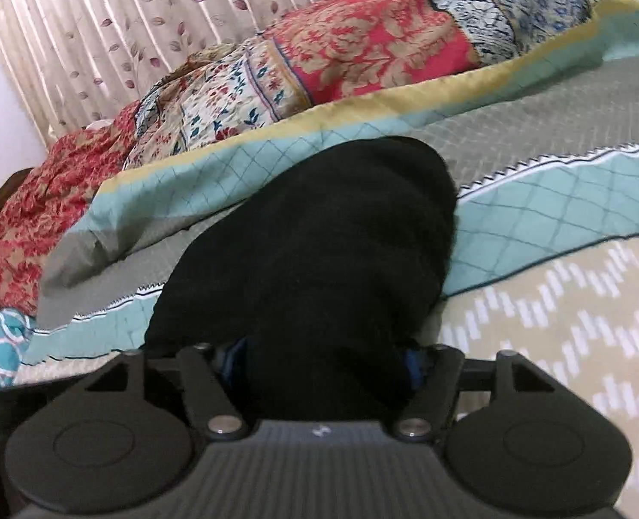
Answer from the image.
Looking through the camera, the point at [406, 111] is about thirteen inches away.
The distance from the camera to the point at [246, 148] comes out to fifteen inches.
The distance between the lens and the point at [475, 71] is twelve inches.
The camera depth at the point at [517, 439] is two inches.
The straight-line distance between the point at [246, 148] and the point at [475, 71] is twelve inches.
